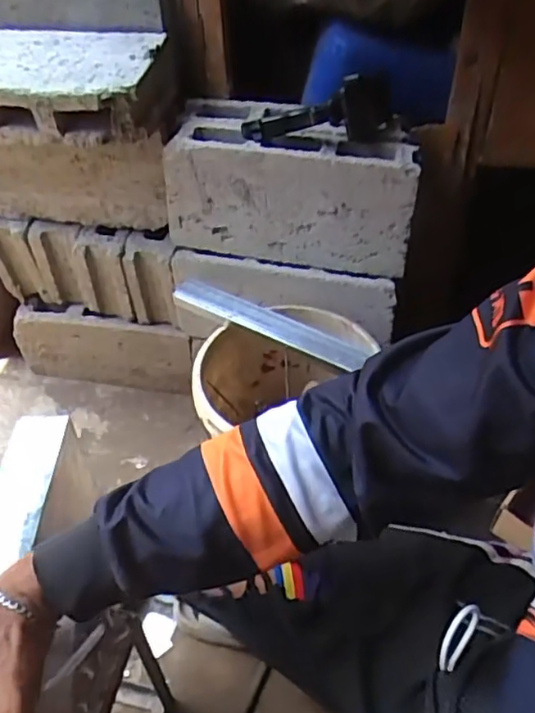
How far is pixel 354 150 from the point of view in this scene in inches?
36.96

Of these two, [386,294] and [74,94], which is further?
[386,294]

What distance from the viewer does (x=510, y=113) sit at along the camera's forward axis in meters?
1.08

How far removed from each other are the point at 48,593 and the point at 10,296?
107.2cm

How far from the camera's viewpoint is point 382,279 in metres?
1.05

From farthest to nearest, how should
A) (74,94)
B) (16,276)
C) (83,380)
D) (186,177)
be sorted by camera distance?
(83,380) → (16,276) → (186,177) → (74,94)

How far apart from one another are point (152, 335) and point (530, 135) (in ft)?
2.66

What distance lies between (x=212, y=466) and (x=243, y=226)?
706mm

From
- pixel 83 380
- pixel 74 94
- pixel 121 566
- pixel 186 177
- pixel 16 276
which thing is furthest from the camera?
pixel 83 380

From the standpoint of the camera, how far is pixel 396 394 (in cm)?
37.2

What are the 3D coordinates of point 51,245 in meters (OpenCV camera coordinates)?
(-0.422, -0.218, 1.207)

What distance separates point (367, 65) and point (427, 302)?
0.49 meters

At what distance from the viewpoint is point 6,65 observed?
0.97 metres

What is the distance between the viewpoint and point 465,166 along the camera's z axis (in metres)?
1.12

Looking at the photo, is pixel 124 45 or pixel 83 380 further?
pixel 83 380

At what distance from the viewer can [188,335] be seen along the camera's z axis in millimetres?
1270

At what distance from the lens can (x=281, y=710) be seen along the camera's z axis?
3.025ft

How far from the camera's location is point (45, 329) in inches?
51.99

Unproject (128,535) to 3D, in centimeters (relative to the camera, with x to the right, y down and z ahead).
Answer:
(-8.8, 11.3, 39.4)

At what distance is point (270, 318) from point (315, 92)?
449mm

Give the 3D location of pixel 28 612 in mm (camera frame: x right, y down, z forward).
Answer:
(-147, 158, 386)

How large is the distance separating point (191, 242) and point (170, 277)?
94 mm

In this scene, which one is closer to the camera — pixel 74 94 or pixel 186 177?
pixel 74 94
